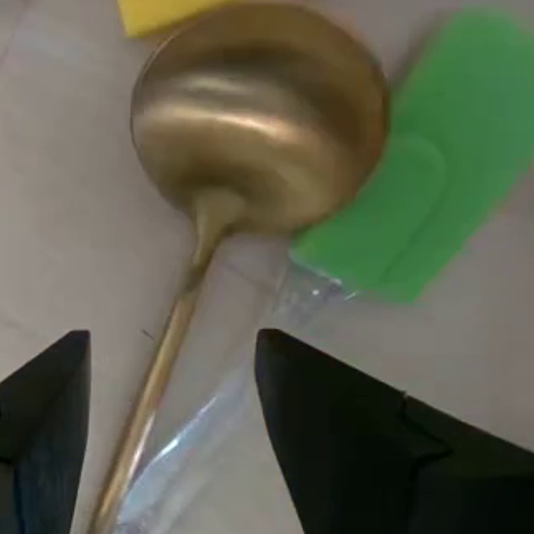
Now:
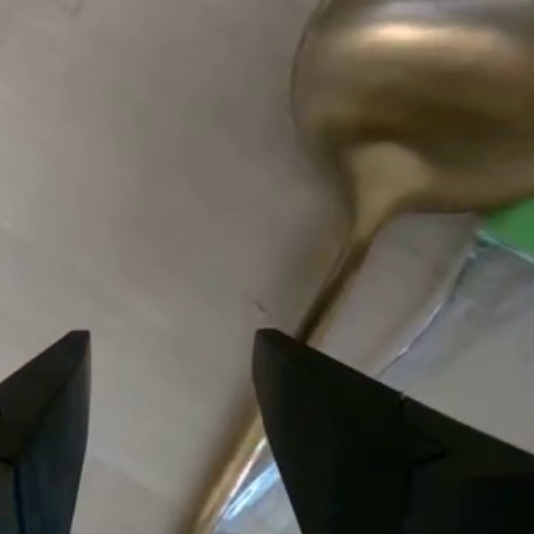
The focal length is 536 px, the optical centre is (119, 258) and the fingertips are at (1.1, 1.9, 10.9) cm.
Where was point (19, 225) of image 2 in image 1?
out of view
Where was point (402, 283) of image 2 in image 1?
[239, 303]
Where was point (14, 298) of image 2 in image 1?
out of view
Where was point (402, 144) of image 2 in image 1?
[226, 187]
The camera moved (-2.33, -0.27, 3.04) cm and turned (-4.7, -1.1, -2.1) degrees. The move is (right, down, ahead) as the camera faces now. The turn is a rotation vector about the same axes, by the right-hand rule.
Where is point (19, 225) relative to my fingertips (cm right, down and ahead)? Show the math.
Match in image 1: out of view, so can't triangulate
Depth by eye ≈ 12.9 cm
Right of the camera = (x − centre x) × depth / focal length = (19 − 119) × 12.9 / 536 = -2.4 cm
Down from the camera = (y − centre y) × depth / focal length = (225 − 258) × 12.9 / 536 = -0.8 cm
Offset = (right, down, depth) − fingertips = (-2.4, -0.8, 12.9) − (1.1, 1.9, 10.9) = (-3.5, -2.7, 2.0) cm
Between the fingers? no
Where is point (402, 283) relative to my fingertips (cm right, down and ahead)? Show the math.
Match in image 1: (239, 303)
Lens distortion: small
With the camera's turn undone = (239, 303) rotated by (4.7, 1.1, 2.1) degrees = (248, 264)
Shift in x = 248 − 402 = -154 px
Pixels from centre = 248 − 119 = 129 px
Depth = (focal length × move right − pixels from centre × move ahead) / shift = (536 × (-2.33) − 129 × 3.04) / (-154) = (-1248.88 − 392.16) / (-154) = -1641.04 / (-154) = 10.7 cm
Right of the camera = (x − centre x) × depth / focal length = (402 − 119) × 10.7 / 536 = 5.6 cm
Down from the camera = (y − centre y) × depth / focal length = (283 − 258) × 10.7 / 536 = 0.5 cm
Offset = (right, down, depth) − fingertips = (5.6, 0.5, 10.7) − (1.1, 1.9, 10.9) = (4.5, -1.4, -0.2) cm
Between the fingers? maybe
